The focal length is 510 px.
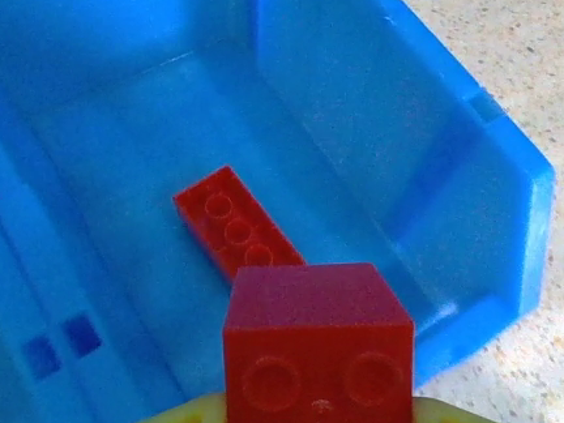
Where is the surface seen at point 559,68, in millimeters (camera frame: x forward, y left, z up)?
(324, -181, 93)

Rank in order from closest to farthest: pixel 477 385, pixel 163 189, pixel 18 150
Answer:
pixel 18 150, pixel 477 385, pixel 163 189

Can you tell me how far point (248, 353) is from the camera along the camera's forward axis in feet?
0.272

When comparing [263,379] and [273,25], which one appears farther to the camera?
[273,25]

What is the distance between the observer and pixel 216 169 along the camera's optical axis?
275 millimetres

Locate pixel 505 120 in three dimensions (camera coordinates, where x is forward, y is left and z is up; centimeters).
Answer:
(16.4, -7.4, 3.0)

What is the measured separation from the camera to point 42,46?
9.82 inches

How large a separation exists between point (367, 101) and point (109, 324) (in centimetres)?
13.7

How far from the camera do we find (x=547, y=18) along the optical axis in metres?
0.342

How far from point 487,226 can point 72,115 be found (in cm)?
22.0

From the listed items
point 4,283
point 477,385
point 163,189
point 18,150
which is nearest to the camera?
point 4,283

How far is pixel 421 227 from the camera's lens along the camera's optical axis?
0.751 feet

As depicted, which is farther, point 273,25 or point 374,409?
point 273,25

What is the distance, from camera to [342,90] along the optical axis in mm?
229

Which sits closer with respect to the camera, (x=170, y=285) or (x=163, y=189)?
(x=170, y=285)

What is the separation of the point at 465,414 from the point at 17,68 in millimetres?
249

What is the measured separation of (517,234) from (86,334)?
140 mm

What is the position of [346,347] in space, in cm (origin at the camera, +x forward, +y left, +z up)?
(8.2, -1.1, -2.3)

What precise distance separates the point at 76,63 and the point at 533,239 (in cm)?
23.0

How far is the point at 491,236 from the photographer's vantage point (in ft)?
0.608

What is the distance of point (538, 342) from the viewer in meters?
0.247

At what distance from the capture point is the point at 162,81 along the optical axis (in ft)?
0.963

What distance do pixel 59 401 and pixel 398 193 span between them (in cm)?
16.1
